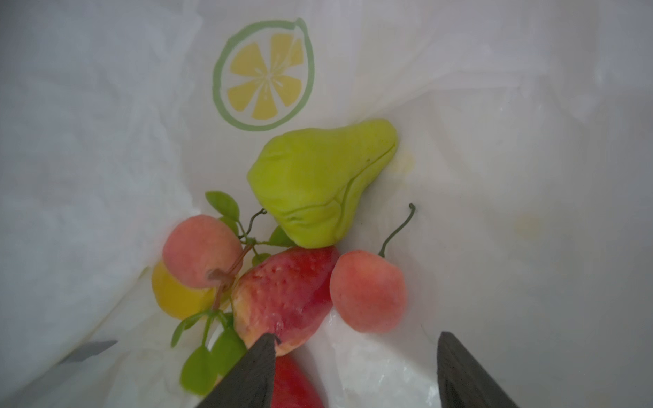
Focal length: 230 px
The distance of pixel (242, 391) from the fruits at (289, 295) is about 0.050 meters.
The estimated depth of the fruits at (289, 295) from the camera is 0.116 meters.
The camera sees pixel (430, 331) at a depth of 0.119 meters.
The camera depth at pixel (348, 300) is 0.107 meters.
The distance from the camera to pixel (242, 391) is 0.067 meters.
Of the pair pixel (262, 392) and pixel (581, 87), the one farther out is pixel (581, 87).
Pixel (522, 230) and pixel (348, 300) sit about 0.089 meters from each other.
From pixel (500, 252) to pixel (430, 331) it is 0.051 meters.
